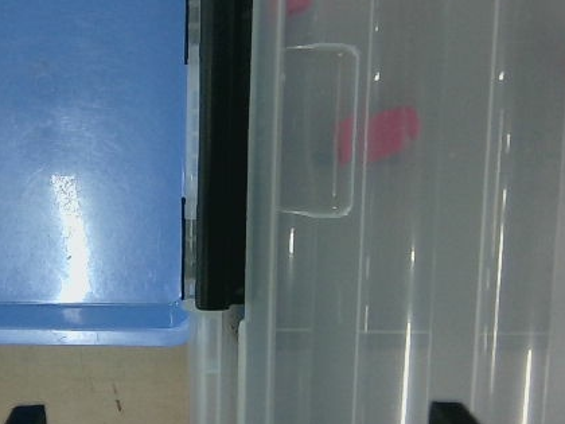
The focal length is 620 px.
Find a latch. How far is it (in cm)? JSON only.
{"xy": [217, 129], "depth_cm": 30.7}
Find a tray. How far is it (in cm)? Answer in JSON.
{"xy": [30, 102], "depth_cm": 47.8}
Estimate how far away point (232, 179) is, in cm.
31.1
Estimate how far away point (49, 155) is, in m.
0.48
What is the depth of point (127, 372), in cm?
50.0
